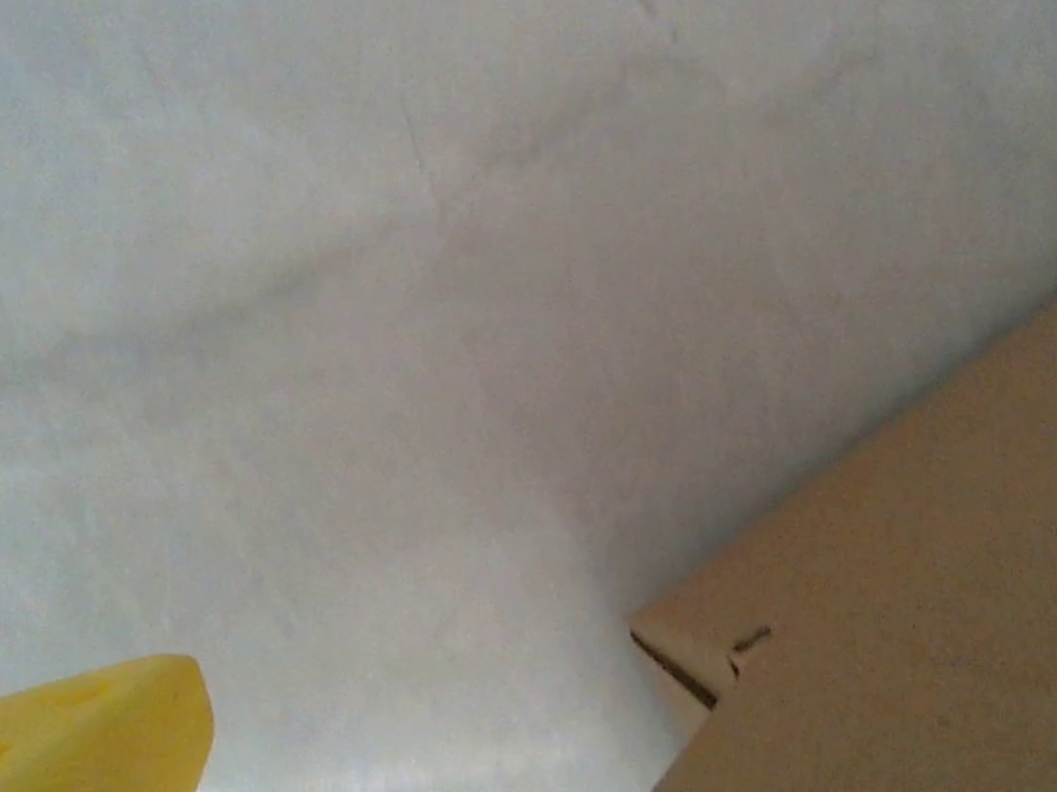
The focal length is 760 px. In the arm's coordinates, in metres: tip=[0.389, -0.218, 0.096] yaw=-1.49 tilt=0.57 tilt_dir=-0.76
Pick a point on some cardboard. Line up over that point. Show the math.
Cardboard: pixel (1034, 737)
Going straight down, the gripper lands at: (425, 549)
Offset right in the picture: about 0.035 m
Offset up in the picture: about 0.002 m
Picture right, in the arm's axes = (cos(yaw), sin(yaw)) = (cos(-1.49), sin(-1.49)) = (0.081, -0.997)
Picture up, in the arm's axes = (-sin(yaw), cos(yaw)) = (0.997, 0.081)
Move = offset right * picture right + offset up * picture up = 0.035 * (0.081, -0.997) + 0.002 * (0.997, 0.081) = (0.005, -0.035) m
Target = tip + move = (0.389, -0.218) + (0.005, -0.035) = (0.394, -0.253) m
Distance to move = sqrt(0.005^2 + (-0.035)^2) = 0.035 m
Lined up to begin with (within 0.02 m)? 0.035 >= 0.02, so no
